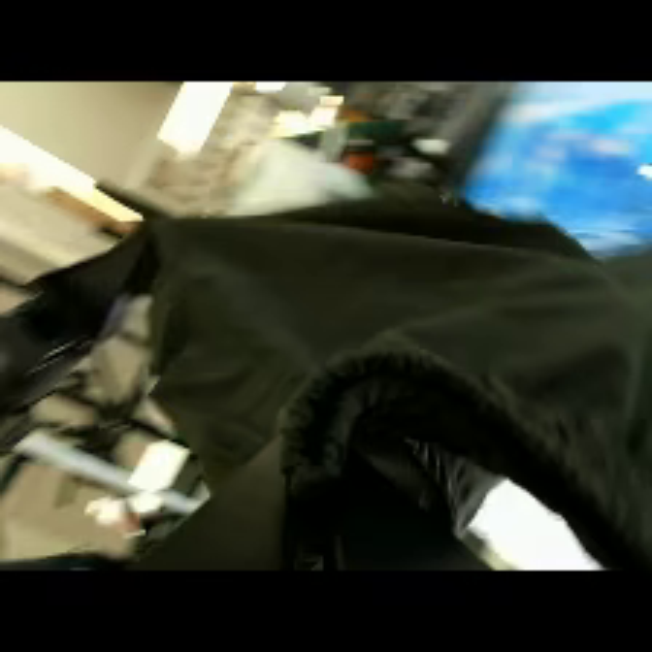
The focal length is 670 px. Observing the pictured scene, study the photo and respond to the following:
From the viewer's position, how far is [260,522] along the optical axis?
11.6 centimetres

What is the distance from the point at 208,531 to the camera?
0.363 ft

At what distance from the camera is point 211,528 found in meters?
0.112

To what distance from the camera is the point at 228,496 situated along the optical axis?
0.125 m
